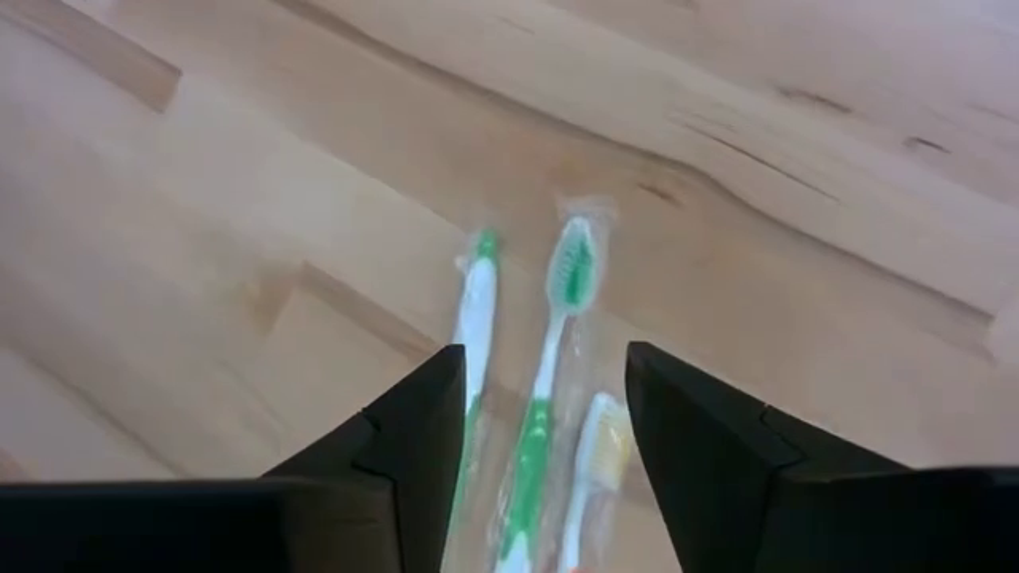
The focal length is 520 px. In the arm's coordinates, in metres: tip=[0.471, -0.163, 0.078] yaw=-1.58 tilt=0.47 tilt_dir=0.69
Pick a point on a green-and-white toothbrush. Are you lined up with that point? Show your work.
Green-and-white toothbrush: pixel (475, 319)
Where the gripper would land: (608, 333)
Offset right in the image ≈ -0.050 m
Offset up in the image ≈ 0.005 m
Image right, in the arm's axes = (cos(yaw), sin(yaw)) = (cos(-1.58), sin(-1.58)) = (-0.009, -1.000)
Image up, in the arm's axes = (-sin(yaw), cos(yaw)) = (1.000, -0.009)
Move = offset right × image right + offset up × image up = -0.050 × (-0.009, -1.000) + 0.005 × (1.000, -0.009) = (0.005, 0.050) m
Target = tip + move = (0.471, -0.163) + (0.005, 0.050) = (0.476, -0.113) m
Distance to move = √(0.005² + 0.050²) = 0.050 m
Lined up (within 0.02 m)? 0.050 ≥ 0.02, so no
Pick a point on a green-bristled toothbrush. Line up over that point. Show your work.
Green-bristled toothbrush: pixel (570, 285)
Where the gripper would land: (608, 333)
Offset right in the image ≈ -0.013 m
Offset up in the image ≈ 0.018 m
Image right, in the arm's axes = (cos(yaw), sin(yaw)) = (cos(-1.58), sin(-1.58)) = (-0.009, -1.000)
Image up, in the arm's axes = (-sin(yaw), cos(yaw)) = (1.000, -0.009)
Move = offset right × image right + offset up × image up = -0.013 × (-0.009, -1.000) + 0.018 × (1.000, -0.009) = (0.018, 0.013) m
Target = tip + move = (0.471, -0.163) + (0.018, 0.013) = (0.489, -0.150) m
Distance to move = √(0.018² + 0.013²) = 0.022 m
Lined up already (within 0.02 m)? 0.022 ≥ 0.02, so no
